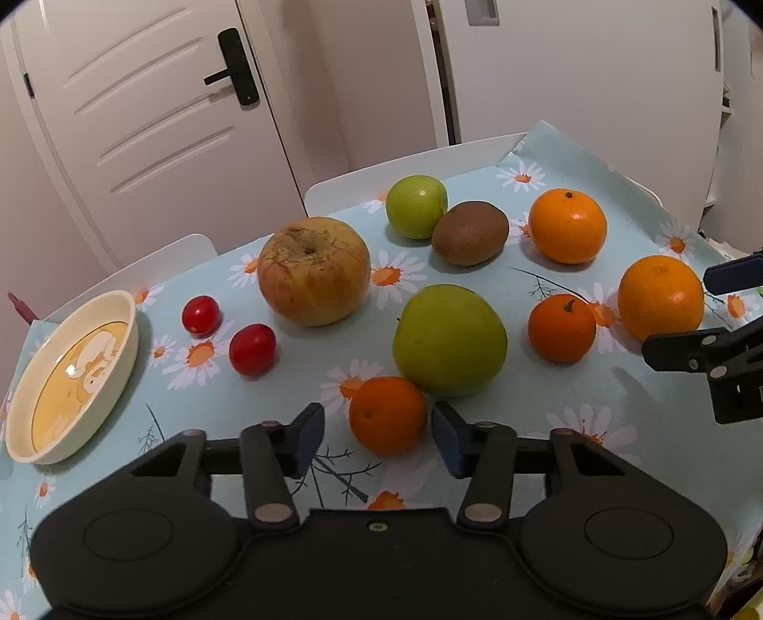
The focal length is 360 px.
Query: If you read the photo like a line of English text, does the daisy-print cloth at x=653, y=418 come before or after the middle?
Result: after
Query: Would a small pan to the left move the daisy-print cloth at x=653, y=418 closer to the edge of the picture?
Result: yes
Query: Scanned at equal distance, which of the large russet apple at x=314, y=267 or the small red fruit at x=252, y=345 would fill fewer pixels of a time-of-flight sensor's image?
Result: the small red fruit
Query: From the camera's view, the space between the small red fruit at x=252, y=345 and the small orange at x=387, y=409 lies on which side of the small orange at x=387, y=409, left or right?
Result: left
